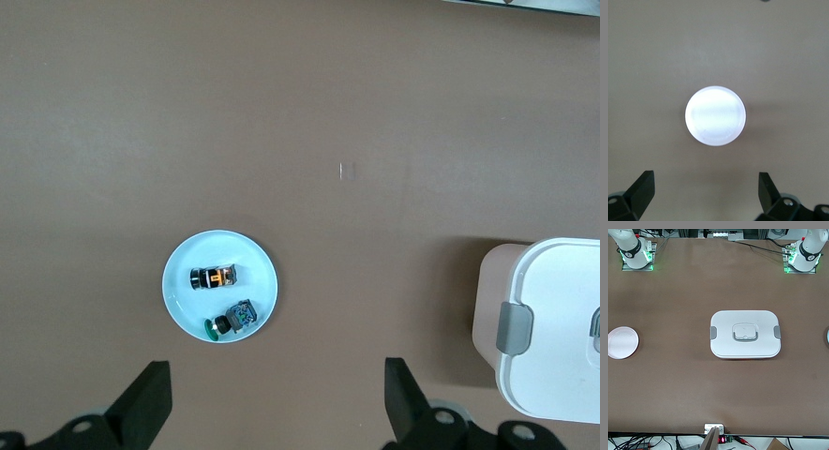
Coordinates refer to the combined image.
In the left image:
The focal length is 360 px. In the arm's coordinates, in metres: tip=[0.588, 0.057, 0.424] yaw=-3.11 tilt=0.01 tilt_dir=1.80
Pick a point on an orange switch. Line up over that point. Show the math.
Orange switch: pixel (215, 277)
Where the gripper would land: (296, 240)
Offset right in the picture: about -0.128 m
Offset up in the picture: about -0.049 m
Picture right, in the arm's axes = (cos(yaw), sin(yaw)) = (cos(-3.11), sin(-3.11)) = (-1.000, -0.032)
Picture up, in the arm's axes = (-sin(yaw), cos(yaw)) = (0.032, -1.000)
Move = offset right * picture right + offset up * picture up = -0.128 * (-1.000, -0.032) + (-0.049) * (0.032, -1.000) = (0.126, 0.053) m
Target = tip + move = (0.588, 0.057) + (0.126, 0.053) = (0.714, 0.110) m
Length of the move = sqrt(0.126^2 + 0.053^2) = 0.137 m
Lined up before moving (within 0.02 m)? 0.137 >= 0.02, so no
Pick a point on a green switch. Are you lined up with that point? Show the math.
Green switch: pixel (231, 319)
Where the gripper would land: (296, 240)
Offset right in the picture: about -0.106 m
Offset up in the picture: about -0.122 m
Picture right, in the arm's axes = (cos(yaw), sin(yaw)) = (cos(-3.11), sin(-3.11)) = (-1.000, -0.032)
Picture up, in the arm's axes = (-sin(yaw), cos(yaw)) = (0.032, -1.000)
Move = offset right * picture right + offset up * picture up = -0.106 * (-1.000, -0.032) + (-0.122) * (0.032, -1.000) = (0.102, 0.125) m
Target = tip + move = (0.588, 0.057) + (0.102, 0.125) = (0.690, 0.182) m
Length of the move = sqrt(0.102^2 + 0.125^2) = 0.161 m
Lined up (within 0.02 m)? 0.161 >= 0.02, so no
